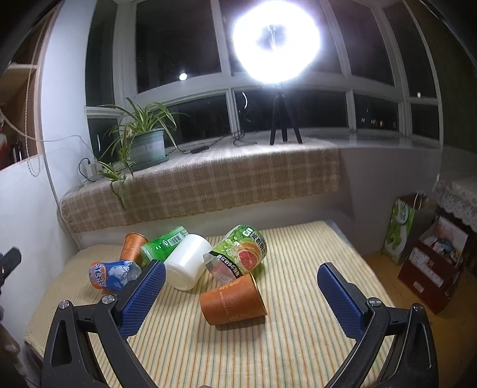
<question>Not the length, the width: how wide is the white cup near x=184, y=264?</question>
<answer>Roughly 6.9 centimeters</answer>
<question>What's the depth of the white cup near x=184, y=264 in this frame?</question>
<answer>Roughly 29.7 centimeters</answer>
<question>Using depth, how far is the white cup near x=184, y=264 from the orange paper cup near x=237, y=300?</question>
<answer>Roughly 12.2 centimeters</answer>
